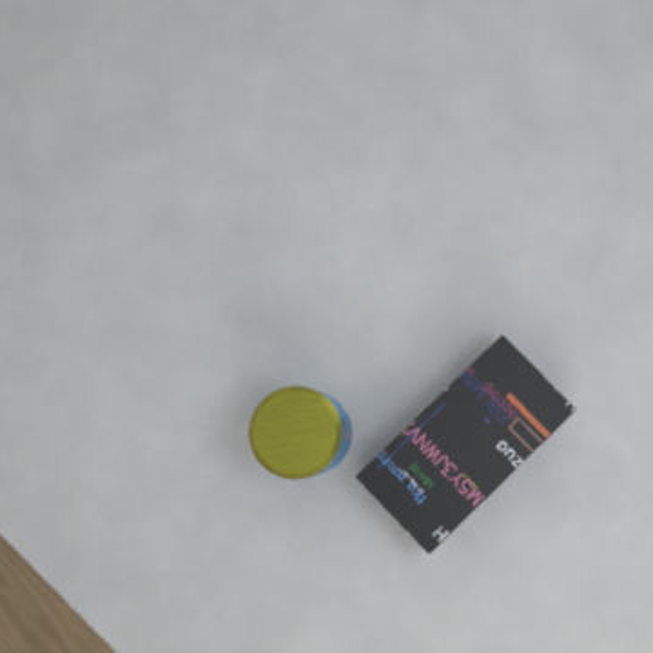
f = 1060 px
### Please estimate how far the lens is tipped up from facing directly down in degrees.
9°

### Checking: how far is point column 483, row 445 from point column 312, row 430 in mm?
142 millimeters

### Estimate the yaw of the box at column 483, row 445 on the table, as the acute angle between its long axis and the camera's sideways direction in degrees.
43°

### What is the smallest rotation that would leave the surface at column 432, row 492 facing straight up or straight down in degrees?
0°

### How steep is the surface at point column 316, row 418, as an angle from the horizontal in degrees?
0°

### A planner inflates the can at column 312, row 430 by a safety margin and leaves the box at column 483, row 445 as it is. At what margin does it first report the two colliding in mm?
20 millimeters

